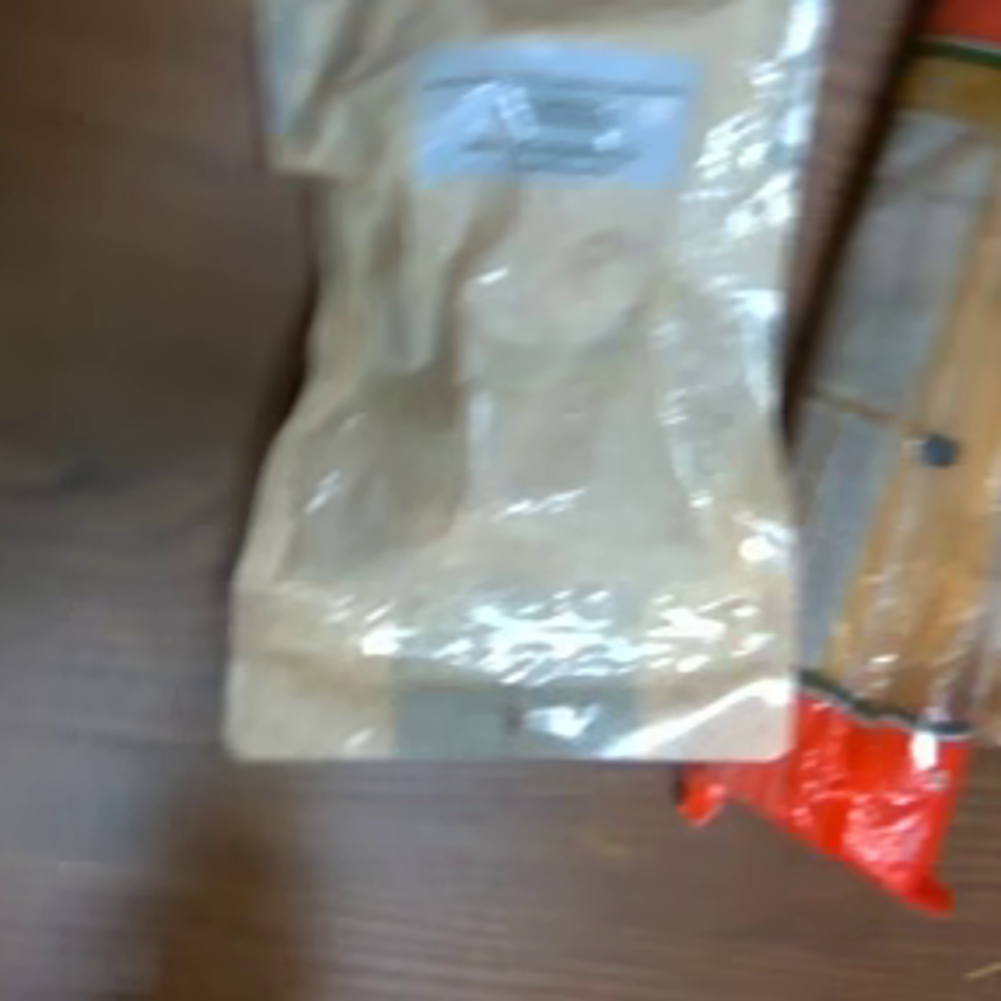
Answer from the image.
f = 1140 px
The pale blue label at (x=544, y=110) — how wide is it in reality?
3.3 cm
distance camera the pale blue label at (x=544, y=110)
27.9 cm
